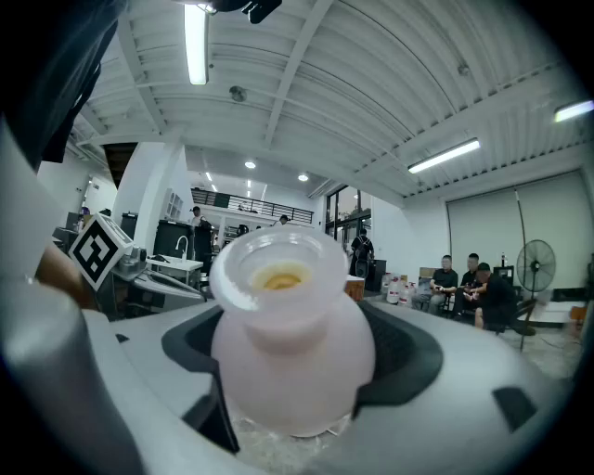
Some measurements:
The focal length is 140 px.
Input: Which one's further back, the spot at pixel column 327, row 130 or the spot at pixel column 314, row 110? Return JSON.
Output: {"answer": "spot at pixel column 327, row 130"}
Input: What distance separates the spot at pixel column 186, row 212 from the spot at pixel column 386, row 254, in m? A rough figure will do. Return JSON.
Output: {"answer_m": 6.5}
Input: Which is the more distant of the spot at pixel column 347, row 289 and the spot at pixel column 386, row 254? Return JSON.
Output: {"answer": "spot at pixel column 386, row 254"}
